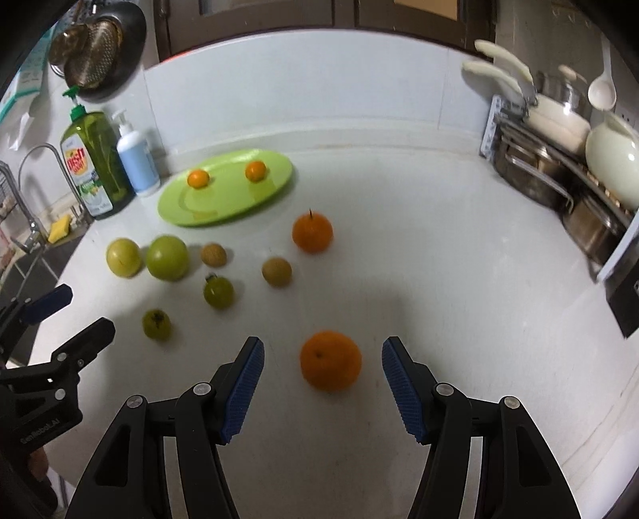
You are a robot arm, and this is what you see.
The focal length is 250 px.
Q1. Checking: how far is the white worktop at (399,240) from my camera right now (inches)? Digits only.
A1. 10.6

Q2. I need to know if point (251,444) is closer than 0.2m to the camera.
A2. yes

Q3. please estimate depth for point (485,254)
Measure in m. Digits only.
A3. 0.252

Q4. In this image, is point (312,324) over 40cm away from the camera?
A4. no

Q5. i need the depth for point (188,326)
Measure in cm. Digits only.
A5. 20.3

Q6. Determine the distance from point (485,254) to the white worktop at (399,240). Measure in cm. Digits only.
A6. 11.2

